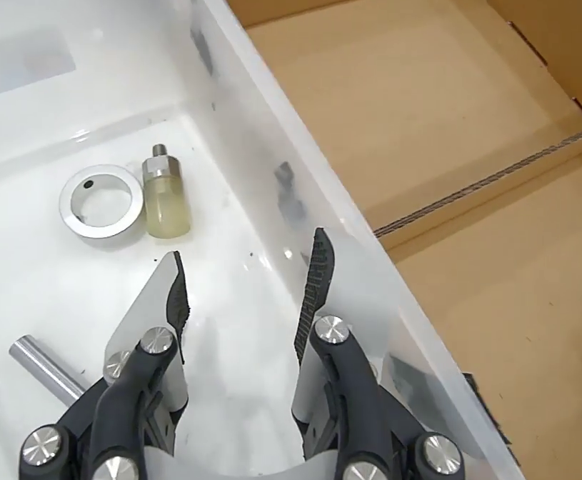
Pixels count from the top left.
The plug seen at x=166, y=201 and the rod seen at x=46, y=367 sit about 4.2 inches from each other.
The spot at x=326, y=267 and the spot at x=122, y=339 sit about 2.4 inches from each other.
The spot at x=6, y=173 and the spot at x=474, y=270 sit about 12.4 inches from each other.
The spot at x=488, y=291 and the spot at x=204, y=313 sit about 7.5 inches from each other.
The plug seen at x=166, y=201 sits 7.7 inches from the camera.
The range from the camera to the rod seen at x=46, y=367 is 6.4 inches.
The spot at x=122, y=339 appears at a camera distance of 3.4 inches.
